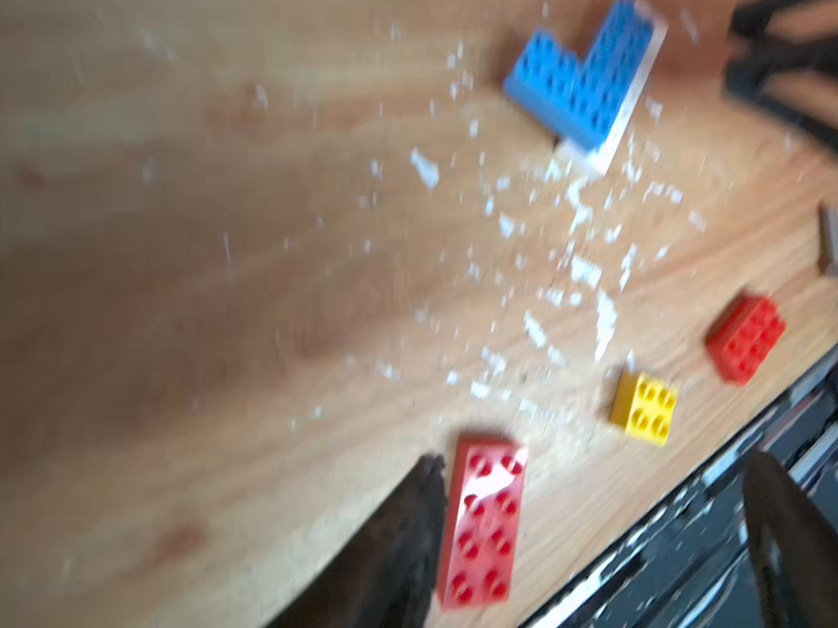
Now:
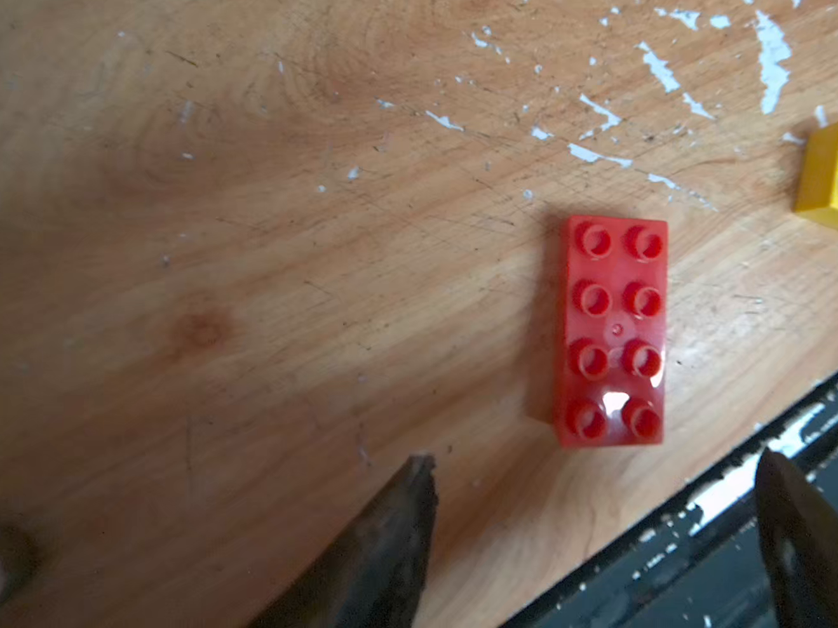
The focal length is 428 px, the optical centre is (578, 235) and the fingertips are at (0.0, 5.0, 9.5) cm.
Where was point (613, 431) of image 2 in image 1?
[477, 596]
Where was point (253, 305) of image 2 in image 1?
[226, 516]
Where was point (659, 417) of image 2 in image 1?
[508, 583]
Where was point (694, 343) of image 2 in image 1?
[537, 520]
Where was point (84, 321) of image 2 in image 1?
[86, 540]
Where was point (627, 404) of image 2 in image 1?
[489, 576]
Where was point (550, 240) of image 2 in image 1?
[451, 452]
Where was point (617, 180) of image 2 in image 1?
[500, 407]
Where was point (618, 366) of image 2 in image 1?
[486, 551]
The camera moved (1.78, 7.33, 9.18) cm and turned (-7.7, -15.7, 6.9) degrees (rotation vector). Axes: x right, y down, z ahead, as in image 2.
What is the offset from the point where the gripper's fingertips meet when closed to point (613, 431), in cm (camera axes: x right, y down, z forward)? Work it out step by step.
Match in image 1: (477, 596)
Lens distortion: small, but non-square pixels can throw off triangulation
Estimated depth: about 12.3 cm
Right of the camera: about 1.0 cm
Down from the camera: about 5.3 cm
Offset = (right, down, depth) - fingertips = (1.0, 5.3, 12.3) - (0.0, 5.0, 9.5) = (1.0, 0.3, 2.8) cm
If I closed now, would that point be between the fingertips? no
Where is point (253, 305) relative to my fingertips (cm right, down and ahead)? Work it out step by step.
Match in image 1: (226, 516)
Lens distortion: small
Corrected for the turn = (226, 516) rotated by (7.7, 15.7, -6.9) degrees = (430, 432)
Shift in x = 430 - 253 = 177 px
Pixels from centre = 430 - 578 = -148 px
Depth = (focal length * move right - pixels from centre * move ahead) / shift = (428 * 1.78 - (-148) * 9.18) / 177 = (761.84 - (-1358.64)) / 177 = 2120.48 / 177 = 12.0 cm
Right of the camera: about -9.1 cm
Down from the camera: about 1.8 cm
Offset = (right, down, depth) - fingertips = (-9.1, 1.8, 12.0) - (0.0, 5.0, 9.5) = (-9.1, -3.2, 2.5) cm
If I closed now, would that point be between the fingertips? no
